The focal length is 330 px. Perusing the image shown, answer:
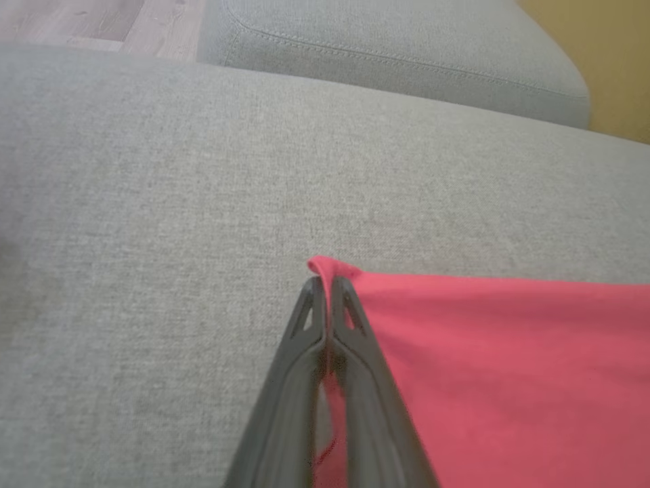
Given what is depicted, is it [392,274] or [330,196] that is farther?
[330,196]

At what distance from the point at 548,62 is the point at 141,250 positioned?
566 millimetres

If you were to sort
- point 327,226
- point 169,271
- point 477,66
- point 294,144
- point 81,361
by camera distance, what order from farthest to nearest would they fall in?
point 477,66 > point 294,144 > point 327,226 > point 169,271 > point 81,361

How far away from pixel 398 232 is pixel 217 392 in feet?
0.323

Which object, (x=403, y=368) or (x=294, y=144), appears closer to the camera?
(x=403, y=368)

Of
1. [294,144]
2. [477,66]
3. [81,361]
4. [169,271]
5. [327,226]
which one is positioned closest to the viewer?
[81,361]

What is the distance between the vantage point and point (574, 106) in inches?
18.49

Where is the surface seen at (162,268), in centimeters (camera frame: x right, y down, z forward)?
(-5.9, 0.9, 11.9)

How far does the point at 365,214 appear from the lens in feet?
0.505

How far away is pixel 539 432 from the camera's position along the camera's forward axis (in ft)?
0.351

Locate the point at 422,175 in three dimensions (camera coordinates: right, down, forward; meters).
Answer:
(0.054, -0.037, 0.182)

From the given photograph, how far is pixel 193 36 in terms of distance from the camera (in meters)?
0.988

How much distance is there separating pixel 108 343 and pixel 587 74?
73.4 cm

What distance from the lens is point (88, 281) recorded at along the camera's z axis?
0.364ft

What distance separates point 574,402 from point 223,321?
13.1cm

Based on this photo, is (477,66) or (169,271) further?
(477,66)

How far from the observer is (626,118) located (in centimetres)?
48.8

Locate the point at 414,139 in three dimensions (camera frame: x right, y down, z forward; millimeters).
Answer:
(55, -65, 207)

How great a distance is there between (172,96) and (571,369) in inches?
9.22

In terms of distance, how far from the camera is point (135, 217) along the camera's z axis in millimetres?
130

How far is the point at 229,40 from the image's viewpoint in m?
0.366

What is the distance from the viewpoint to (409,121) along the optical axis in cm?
22.0

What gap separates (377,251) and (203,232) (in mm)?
72
